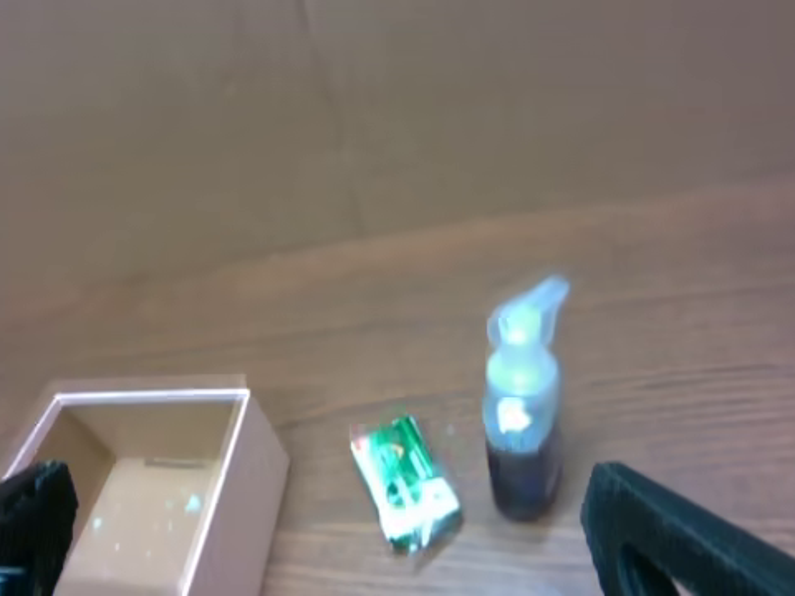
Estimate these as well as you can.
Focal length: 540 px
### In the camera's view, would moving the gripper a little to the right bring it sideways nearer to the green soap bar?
yes

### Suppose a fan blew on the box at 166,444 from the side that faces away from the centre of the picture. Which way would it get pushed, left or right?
right

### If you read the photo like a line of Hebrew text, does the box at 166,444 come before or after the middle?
after

